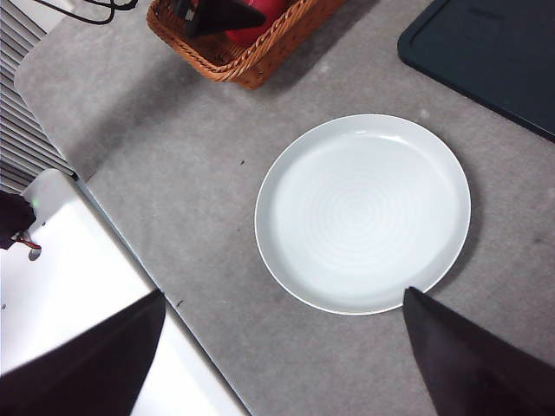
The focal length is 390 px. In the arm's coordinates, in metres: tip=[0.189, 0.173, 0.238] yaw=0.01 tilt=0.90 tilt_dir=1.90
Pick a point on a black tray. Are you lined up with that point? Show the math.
Black tray: pixel (486, 48)
Spot straight below the gripper: (387, 364)
Gap right in the image ≈ 0.124 m
Gap up in the image ≈ 0.269 m
Image right, in the arm's axes = (cos(yaw), sin(yaw)) = (cos(0.01), sin(0.01)) = (1.000, 0.010)
Image up, in the arm's axes = (-sin(yaw), cos(yaw)) = (-0.010, 1.000)
Move = gap right × image right + gap up × image up = 0.124 × (1.000, 0.010) + 0.269 × (-0.010, 1.000) = (0.121, 0.270) m
New position = tip + move = (0.189, 0.173) + (0.121, 0.270) = (0.310, 0.443) m
Distance to move = √(0.121² + 0.270²) = 0.296 m
Lined up (within 0.02 m)? 0.296 ≥ 0.02, so no
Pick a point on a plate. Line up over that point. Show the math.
Plate: pixel (362, 210)
Spot straight below the gripper: (387, 364)
Gap right in the image ≈ -0.005 m
Gap up in the image ≈ 0.127 m
Image right, in the arm's axes = (cos(yaw), sin(yaw)) = (cos(0.01), sin(0.01)) = (1.000, 0.010)
Image up, in the arm's axes = (-sin(yaw), cos(yaw)) = (-0.010, 1.000)
Move = gap right × image right + gap up × image up = -0.005 × (1.000, 0.010) + 0.127 × (-0.010, 1.000) = (-0.006, 0.127) m
New position = tip + move = (0.189, 0.173) + (-0.006, 0.127) = (0.183, 0.300) m
Distance to move = √((-0.006)² + 0.127²) = 0.127 m
Lined up to begin with (within 0.02 m)? 0.127 ≥ 0.02, so no
